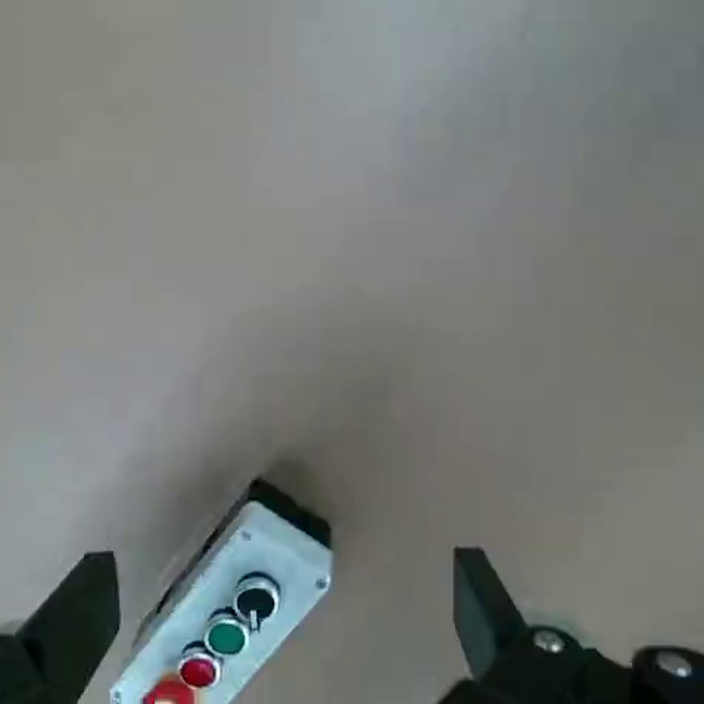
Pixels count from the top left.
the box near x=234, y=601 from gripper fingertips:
23cm
